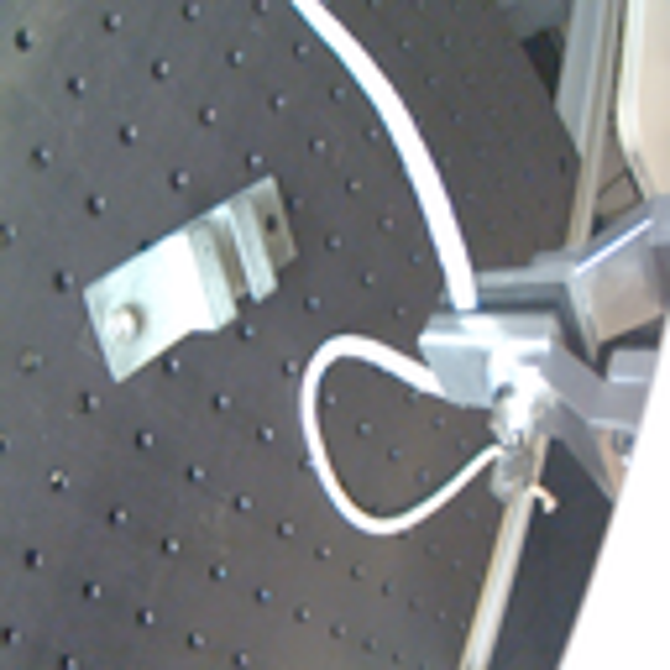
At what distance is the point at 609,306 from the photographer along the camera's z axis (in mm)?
124

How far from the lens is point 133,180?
7.87 inches

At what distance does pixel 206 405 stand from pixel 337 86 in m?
0.128

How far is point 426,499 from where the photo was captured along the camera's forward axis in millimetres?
298

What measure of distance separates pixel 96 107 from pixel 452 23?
210mm

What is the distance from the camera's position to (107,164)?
19.4 cm

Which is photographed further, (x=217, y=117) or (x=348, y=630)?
(x=348, y=630)

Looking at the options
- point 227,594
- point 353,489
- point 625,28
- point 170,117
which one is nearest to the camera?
point 170,117

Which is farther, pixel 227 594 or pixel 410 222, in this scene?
pixel 410 222

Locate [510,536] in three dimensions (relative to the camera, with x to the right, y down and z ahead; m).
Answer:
(0.120, 0.099, 0.353)

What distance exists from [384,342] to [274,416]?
2.65 inches

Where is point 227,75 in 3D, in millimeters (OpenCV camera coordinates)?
(-44, -83, 221)

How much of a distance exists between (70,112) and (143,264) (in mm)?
51

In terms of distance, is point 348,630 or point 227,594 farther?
point 348,630

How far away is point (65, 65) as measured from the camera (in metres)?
0.182

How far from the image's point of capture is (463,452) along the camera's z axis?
12.41 inches

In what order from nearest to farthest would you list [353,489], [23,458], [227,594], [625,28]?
[23,458] → [227,594] → [353,489] → [625,28]

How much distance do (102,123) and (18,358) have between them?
0.236ft

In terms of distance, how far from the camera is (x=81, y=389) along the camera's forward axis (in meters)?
0.190

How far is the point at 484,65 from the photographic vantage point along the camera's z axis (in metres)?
0.322

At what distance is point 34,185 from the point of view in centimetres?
17.8

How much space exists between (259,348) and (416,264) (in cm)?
9.8

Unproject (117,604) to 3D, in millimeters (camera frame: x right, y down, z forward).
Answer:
(-84, 78, 199)
